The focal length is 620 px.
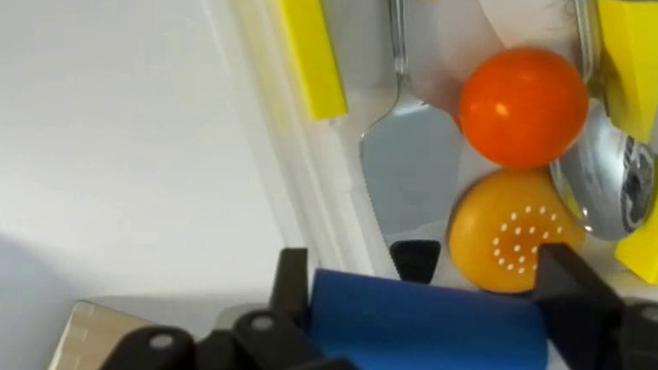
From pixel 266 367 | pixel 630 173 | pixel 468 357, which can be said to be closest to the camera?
pixel 266 367

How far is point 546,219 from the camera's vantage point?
1.002 feet

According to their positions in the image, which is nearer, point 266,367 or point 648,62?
point 266,367

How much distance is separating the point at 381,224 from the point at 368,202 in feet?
0.04

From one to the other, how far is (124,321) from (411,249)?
0.500 ft

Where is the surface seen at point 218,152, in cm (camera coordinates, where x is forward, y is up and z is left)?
(29.0, 1.5, 5.2)

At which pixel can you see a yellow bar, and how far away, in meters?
[309,36], 0.257 meters

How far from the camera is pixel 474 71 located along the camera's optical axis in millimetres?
282

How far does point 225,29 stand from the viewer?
26.5cm

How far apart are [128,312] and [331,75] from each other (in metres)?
0.17

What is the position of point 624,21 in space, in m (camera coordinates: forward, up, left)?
(0.264, 0.067, -0.122)

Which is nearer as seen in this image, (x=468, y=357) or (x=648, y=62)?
(x=468, y=357)

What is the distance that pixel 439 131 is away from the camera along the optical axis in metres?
0.30

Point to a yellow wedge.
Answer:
(638, 54)

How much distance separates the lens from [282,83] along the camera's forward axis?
0.28 m

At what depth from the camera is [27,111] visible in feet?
0.87

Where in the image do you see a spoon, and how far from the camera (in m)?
[598, 173], 0.303 m

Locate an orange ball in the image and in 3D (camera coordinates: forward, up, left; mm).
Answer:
(524, 108), at (270, 33, -83)

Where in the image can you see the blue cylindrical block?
(427, 338)

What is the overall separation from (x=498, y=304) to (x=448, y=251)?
0.545 feet

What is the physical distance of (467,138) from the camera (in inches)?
11.49

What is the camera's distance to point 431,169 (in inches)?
12.11
